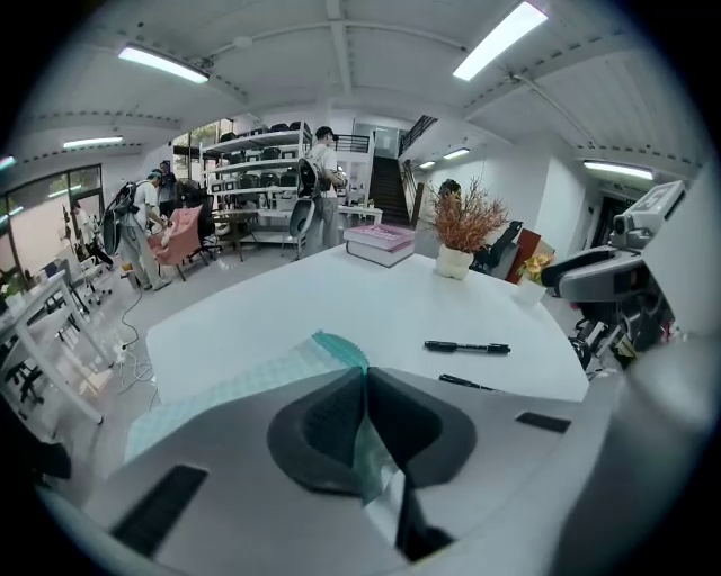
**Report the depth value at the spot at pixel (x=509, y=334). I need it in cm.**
25.5

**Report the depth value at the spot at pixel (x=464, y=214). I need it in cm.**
36.0

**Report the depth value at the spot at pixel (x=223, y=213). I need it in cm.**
230.3

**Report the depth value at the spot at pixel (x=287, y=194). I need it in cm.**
231.1

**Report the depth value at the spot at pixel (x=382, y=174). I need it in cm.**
522.1

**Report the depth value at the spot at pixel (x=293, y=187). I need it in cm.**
215.9

